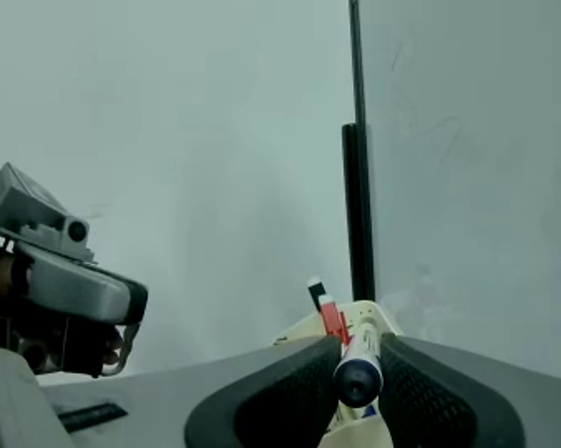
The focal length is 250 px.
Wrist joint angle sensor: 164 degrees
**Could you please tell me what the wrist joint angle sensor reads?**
The wrist joint angle sensor reads 164 degrees.

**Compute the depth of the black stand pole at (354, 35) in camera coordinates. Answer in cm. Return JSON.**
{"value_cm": 18.6}

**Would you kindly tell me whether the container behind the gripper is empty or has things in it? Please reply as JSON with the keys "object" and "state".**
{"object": "container", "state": "has things in it"}

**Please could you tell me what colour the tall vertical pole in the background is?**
The tall vertical pole is black.

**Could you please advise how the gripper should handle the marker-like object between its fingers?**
Keep a gentle but steady grip on it so that it doesn't slip or twist.

